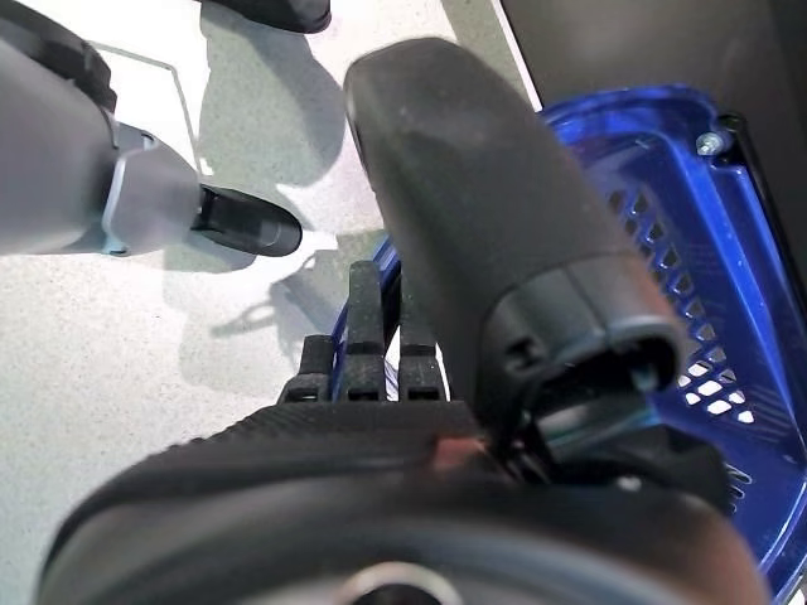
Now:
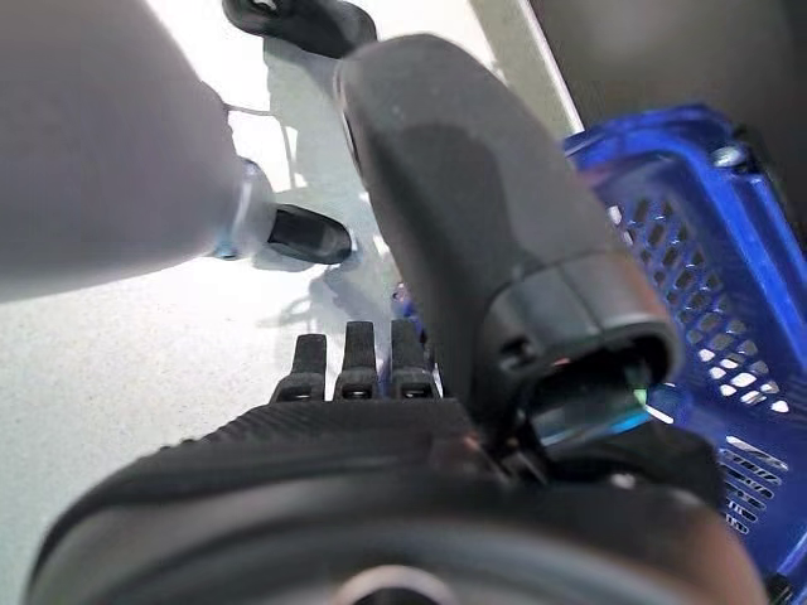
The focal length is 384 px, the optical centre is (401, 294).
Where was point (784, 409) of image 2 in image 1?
[750, 419]
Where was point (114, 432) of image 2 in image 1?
[20, 446]
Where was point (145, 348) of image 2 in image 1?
[58, 349]
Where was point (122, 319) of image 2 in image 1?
[31, 315]
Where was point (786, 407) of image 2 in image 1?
[751, 418]
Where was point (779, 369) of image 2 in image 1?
[747, 378]
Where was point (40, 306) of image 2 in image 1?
out of view
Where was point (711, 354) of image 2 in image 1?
hidden
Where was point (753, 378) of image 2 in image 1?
[719, 387]
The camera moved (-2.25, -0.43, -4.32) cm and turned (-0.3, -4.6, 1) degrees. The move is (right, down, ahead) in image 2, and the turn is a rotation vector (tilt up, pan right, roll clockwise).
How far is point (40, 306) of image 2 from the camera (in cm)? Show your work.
Match in image 1: out of view, so can't triangulate
Depth by eye ≈ 55.1 cm
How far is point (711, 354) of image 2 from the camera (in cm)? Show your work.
Match in image 1: hidden, so can't triangulate
Depth by eye ≈ 40.1 cm
